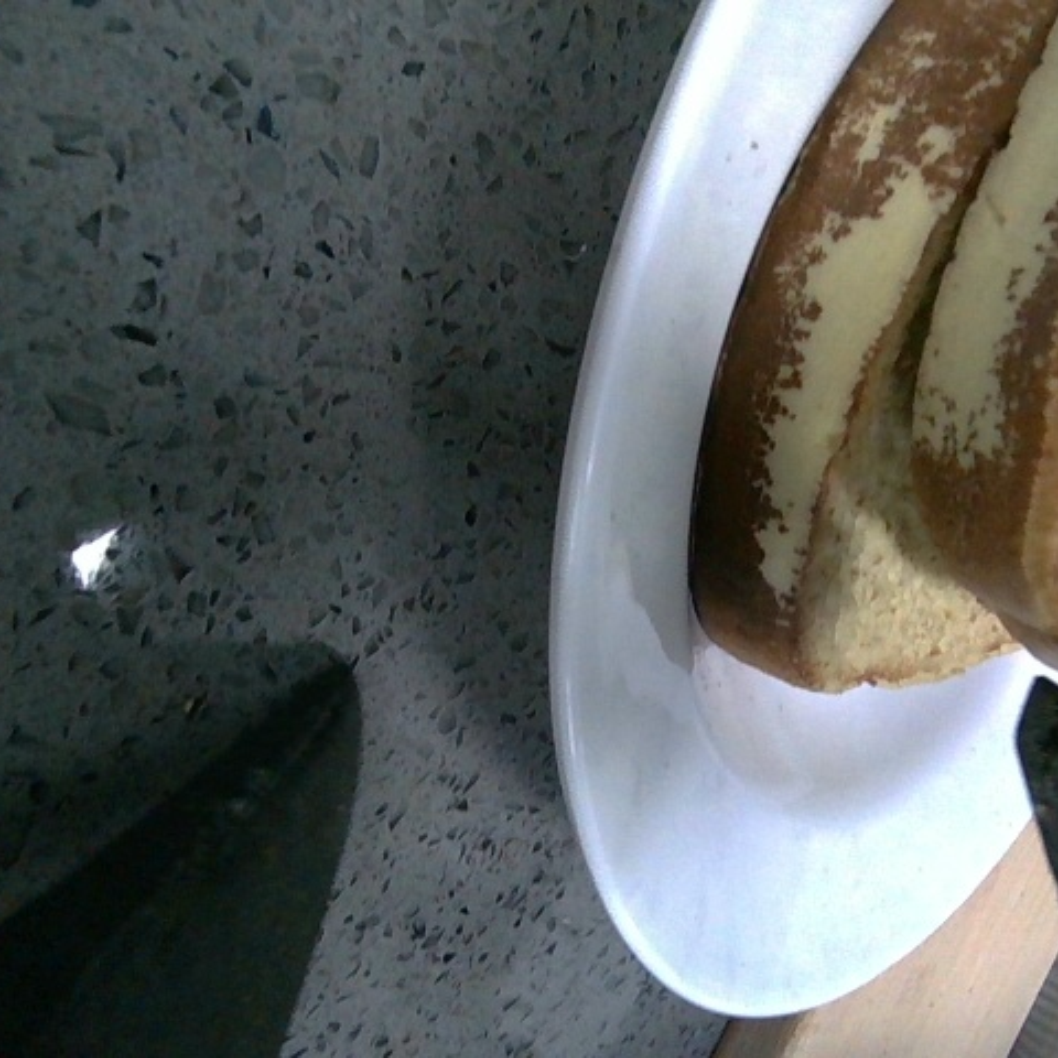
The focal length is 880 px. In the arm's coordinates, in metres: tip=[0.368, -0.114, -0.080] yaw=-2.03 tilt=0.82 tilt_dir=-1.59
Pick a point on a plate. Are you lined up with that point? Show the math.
Plate: pixel (783, 836)
Where the gripper would land, going straight down: (666, 721)
Error right in the picture ≈ 0.037 m
Error up in the picture ≈ -0.032 m
Picture right, in the arm's axes = (cos(yaw), sin(yaw)) = (cos(-2.03), sin(-2.03)) = (-0.443, -0.896)
Picture up, in the arm's axes = (-sin(yaw), cos(yaw)) = (0.896, -0.443)
Move = error right · picture right + error up · picture up = 0.037 · (-0.443, -0.896) + (-0.032) · (0.896, -0.443) = (-0.045, -0.019) m
Goal = tip + move = (0.368, -0.114) + (-0.045, -0.019) = (0.323, -0.133) m
Distance to move = √((-0.045)² + (-0.019)²) = 0.049 m
Lined up (within 0.02 m)? 0.049 ≥ 0.02, so no
